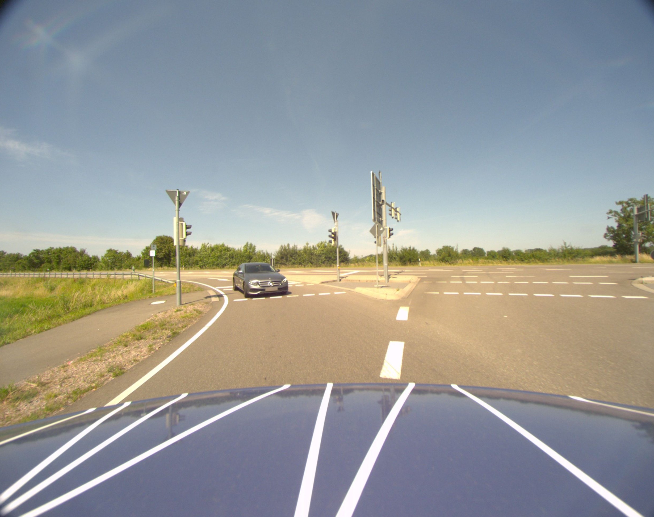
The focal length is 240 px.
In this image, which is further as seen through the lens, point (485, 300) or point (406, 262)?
point (406, 262)

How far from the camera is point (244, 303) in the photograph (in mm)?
9776

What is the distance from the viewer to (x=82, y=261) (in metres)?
79.0

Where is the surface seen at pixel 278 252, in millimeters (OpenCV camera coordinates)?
(-9408, -1213, 47002)

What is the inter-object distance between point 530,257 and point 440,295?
2971 centimetres

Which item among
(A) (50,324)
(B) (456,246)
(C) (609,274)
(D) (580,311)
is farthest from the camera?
(B) (456,246)

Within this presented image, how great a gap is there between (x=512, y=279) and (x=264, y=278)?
13.8 meters

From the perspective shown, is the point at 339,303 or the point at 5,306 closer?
the point at 339,303

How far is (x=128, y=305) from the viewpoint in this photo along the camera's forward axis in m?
10.9

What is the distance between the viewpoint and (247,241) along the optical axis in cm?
5471

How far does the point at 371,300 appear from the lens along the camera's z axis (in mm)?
9031

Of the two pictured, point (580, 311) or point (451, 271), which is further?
point (451, 271)

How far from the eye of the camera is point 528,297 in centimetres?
844

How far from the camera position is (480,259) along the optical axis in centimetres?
3424

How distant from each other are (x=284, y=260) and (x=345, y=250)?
40.2 feet

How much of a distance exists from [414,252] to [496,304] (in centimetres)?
3018

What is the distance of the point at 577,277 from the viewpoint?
13.5 metres

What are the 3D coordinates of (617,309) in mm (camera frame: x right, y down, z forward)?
(7683, 1337, 6263)

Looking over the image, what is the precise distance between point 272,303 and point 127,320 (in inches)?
185

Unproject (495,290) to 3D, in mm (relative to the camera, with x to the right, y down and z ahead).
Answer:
(7260, 1361, 10333)

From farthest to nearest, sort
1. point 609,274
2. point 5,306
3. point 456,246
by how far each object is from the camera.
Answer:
point 456,246, point 5,306, point 609,274

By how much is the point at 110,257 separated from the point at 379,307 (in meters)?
92.3

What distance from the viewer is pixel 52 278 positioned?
3429cm
